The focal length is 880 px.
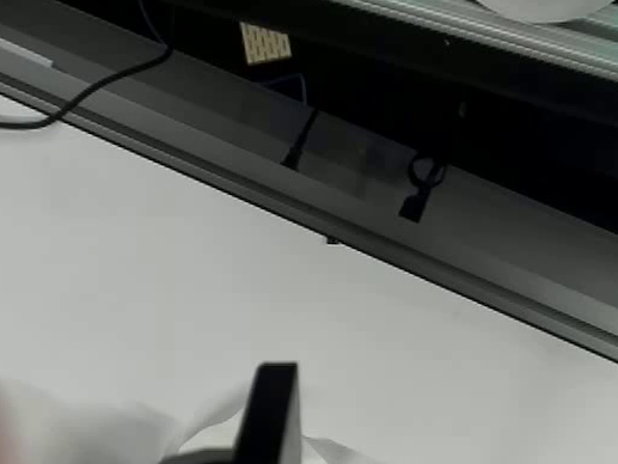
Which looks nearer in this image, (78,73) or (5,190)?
(5,190)

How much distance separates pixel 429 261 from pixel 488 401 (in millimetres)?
131

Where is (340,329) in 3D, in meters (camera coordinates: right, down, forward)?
(0.027, 0.084, 0.750)

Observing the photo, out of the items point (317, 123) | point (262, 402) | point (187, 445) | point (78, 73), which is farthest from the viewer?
point (317, 123)

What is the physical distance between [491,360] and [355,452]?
0.463 ft

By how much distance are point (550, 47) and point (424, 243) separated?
11.87 inches

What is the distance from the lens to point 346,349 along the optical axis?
74.9cm

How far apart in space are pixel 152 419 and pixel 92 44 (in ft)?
1.558

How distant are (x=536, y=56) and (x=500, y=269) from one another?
28.7cm

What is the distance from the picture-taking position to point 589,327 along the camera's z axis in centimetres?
74.1

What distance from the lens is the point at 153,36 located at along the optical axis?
114.5 cm

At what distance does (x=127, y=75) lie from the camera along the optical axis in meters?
0.938

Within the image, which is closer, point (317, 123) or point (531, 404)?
point (531, 404)

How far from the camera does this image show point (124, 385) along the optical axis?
0.776 meters

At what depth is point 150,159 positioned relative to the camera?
776 millimetres

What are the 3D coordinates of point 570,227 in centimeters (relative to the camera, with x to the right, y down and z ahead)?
(28.6, -0.4, 94.0)

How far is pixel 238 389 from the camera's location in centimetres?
76.1

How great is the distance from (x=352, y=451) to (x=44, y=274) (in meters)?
0.311

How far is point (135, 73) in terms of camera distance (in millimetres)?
965

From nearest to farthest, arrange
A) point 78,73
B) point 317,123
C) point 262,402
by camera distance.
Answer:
point 262,402, point 78,73, point 317,123

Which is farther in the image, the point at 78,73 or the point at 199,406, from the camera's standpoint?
the point at 78,73

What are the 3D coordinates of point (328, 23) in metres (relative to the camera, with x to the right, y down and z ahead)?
(0.013, -0.129, 0.551)

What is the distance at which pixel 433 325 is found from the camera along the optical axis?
2.423 ft
